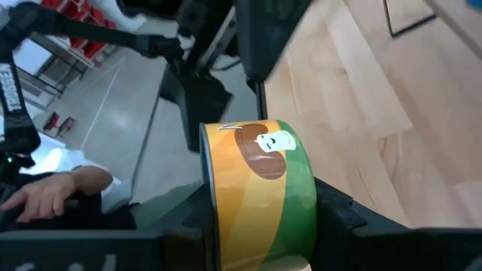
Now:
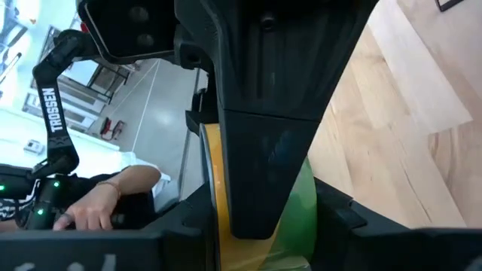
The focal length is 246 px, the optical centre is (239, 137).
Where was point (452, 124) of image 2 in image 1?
[397, 129]
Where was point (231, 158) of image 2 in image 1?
moved
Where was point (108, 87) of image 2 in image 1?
[60, 80]
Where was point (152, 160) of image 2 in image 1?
[102, 162]
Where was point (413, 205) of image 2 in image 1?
[363, 198]
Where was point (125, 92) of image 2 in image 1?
[79, 89]
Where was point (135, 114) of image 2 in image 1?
[88, 113]
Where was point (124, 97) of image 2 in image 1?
[77, 93]
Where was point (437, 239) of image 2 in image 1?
on the gripper
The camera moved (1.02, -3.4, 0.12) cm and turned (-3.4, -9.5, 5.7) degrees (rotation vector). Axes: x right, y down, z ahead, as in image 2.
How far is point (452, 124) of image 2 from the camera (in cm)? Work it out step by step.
Match in image 1: (397, 129)
Lens distortion: small
With the camera's turn undone = (397, 129) rotated by (3.4, 9.5, -5.7) degrees = (461, 92)
Shift in y = 92 − 124 = -32 px
Pixels from centre = 92 − 137 = -45 px
Depth = (focal length × move down − pixels from centre × move ahead) ÷ shift = (246 × (-3.4) − (-45) × 0.12) ÷ (-32) = (-836.4 − (-5.4)) ÷ (-32) = -831 ÷ (-32) = 26.0 cm
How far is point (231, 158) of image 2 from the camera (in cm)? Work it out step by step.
Match in image 1: it moved, so can't triangulate
Depth by eye ≈ 6.0 cm
